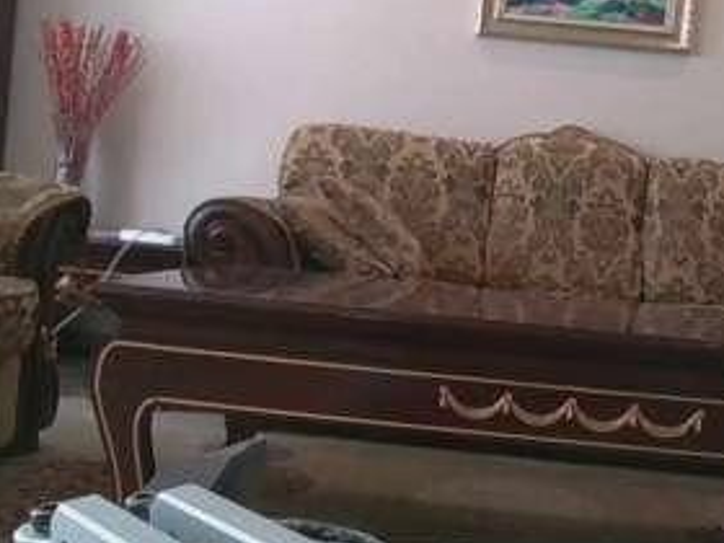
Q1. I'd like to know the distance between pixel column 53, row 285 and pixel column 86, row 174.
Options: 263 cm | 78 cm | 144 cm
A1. 144 cm

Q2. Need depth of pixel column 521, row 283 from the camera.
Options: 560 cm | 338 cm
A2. 338 cm

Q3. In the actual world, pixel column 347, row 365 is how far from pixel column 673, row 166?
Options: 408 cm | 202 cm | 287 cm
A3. 202 cm

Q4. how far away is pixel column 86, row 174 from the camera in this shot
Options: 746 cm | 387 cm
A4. 387 cm

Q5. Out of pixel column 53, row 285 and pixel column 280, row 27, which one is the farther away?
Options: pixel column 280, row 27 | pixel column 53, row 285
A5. pixel column 280, row 27

